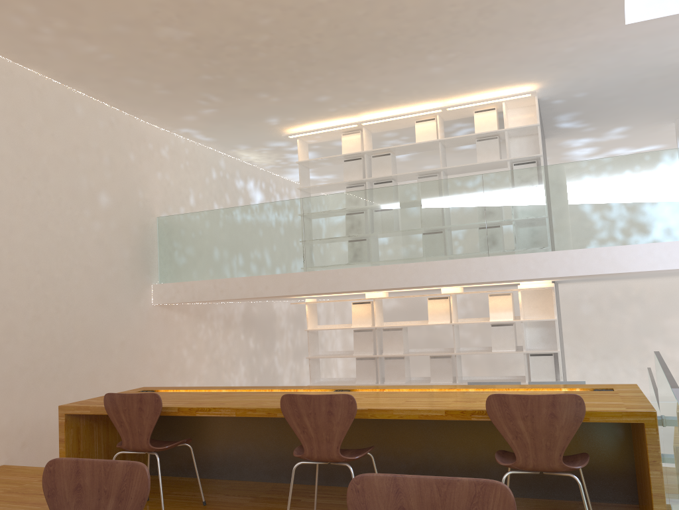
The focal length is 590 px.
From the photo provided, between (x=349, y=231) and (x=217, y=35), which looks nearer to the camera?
(x=217, y=35)

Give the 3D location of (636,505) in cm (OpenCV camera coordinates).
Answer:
(152, 128, 301)

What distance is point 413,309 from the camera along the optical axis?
429 inches

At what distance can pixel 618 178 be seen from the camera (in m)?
4.97

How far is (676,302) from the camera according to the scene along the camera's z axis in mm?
9337

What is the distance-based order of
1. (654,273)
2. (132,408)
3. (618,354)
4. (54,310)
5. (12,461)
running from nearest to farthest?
1. (132,408)
2. (12,461)
3. (54,310)
4. (654,273)
5. (618,354)

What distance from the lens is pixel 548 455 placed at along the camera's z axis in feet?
7.86

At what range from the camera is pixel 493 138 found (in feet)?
21.6

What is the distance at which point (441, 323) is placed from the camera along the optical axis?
21.5 ft

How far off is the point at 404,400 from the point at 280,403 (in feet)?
2.08

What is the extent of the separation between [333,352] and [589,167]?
374 centimetres

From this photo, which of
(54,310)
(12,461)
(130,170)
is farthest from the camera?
(130,170)

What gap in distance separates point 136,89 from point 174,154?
4.38 ft

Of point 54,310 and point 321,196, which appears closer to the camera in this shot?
point 54,310

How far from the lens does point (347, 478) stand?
3586 mm

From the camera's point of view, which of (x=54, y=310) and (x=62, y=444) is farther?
(x=54, y=310)

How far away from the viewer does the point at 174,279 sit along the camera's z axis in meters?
6.55

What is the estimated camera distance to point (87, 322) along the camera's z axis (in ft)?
18.4

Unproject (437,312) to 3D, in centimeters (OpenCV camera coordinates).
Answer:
(110, 65, 662)

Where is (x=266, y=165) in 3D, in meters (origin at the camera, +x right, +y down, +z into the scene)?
(-1.11, -1.37, 8.95)

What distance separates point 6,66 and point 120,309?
247cm

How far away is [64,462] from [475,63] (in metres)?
4.97

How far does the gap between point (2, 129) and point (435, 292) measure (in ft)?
22.5
